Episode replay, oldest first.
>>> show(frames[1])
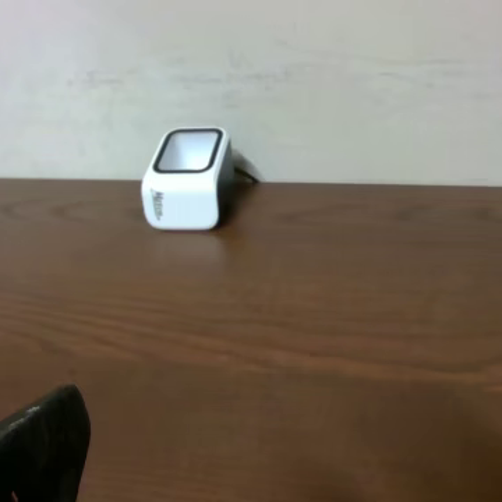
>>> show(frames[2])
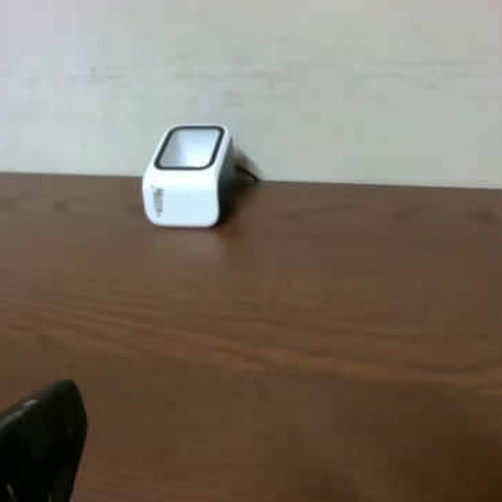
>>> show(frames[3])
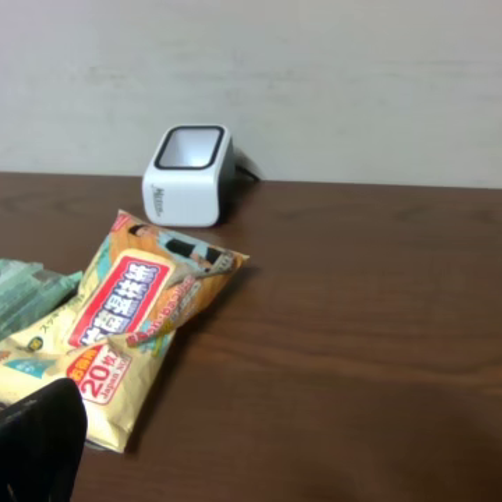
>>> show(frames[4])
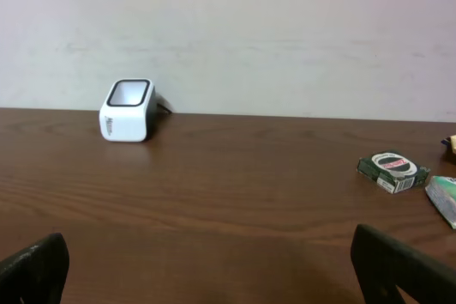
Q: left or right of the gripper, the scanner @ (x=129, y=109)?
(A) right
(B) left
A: (B) left
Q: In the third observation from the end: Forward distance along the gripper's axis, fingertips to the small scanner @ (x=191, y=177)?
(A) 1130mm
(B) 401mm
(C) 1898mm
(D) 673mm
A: (B) 401mm
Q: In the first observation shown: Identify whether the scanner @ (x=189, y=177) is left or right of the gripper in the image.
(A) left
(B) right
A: (A) left
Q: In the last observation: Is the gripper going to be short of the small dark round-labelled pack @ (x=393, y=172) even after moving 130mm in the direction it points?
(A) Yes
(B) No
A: (A) Yes
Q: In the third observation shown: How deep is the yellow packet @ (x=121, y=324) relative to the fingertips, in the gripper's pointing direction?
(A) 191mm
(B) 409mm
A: (A) 191mm
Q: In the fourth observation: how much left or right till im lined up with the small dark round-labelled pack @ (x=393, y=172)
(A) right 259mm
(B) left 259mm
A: (A) right 259mm
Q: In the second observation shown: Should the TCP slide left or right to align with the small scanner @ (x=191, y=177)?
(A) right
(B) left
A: (B) left
